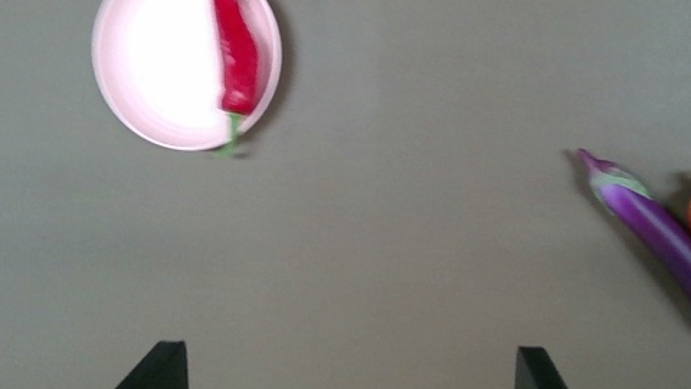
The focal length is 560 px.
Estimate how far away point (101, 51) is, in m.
0.579
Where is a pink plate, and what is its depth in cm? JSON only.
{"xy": [154, 38], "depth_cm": 59.1}
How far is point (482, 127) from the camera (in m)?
0.566
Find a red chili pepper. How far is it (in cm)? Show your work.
Position in the image: (236, 42)
Opposite edges: (223, 67), (258, 65)
Apparent size = sqrt((258 - 223)**2 + (67 - 65)**2) = 35 px
Real size ~ 3.4 cm
Distance = focal length * real size / apparent size = 560 * 3.4 / 35 = 54.4 cm
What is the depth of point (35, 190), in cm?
62.5
